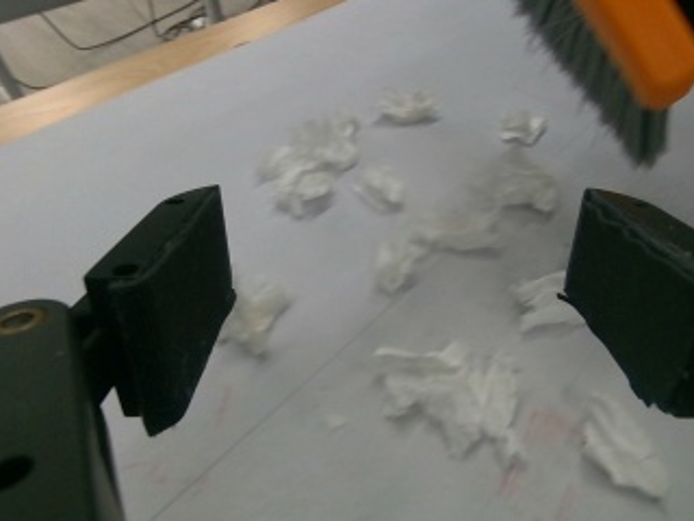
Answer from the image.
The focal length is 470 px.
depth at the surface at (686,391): 7.5 centimetres
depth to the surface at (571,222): 28.3 centimetres
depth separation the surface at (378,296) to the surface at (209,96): 13.4 centimetres
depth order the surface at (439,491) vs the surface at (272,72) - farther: The surface at (272,72)
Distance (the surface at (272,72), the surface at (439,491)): 35.3 centimetres
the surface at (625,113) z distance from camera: 10.7 centimetres
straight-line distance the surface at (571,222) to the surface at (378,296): 13.2 centimetres
